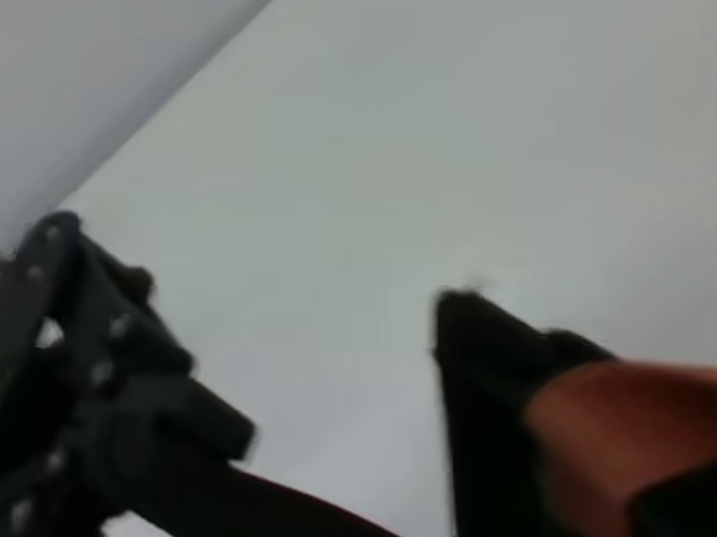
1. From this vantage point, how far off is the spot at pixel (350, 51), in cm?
67.6
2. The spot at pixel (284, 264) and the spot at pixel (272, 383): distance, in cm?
7.1
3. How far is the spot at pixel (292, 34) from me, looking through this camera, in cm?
71.8
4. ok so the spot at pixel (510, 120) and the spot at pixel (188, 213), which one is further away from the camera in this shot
spot at pixel (188, 213)
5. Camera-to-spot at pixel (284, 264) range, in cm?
59.4
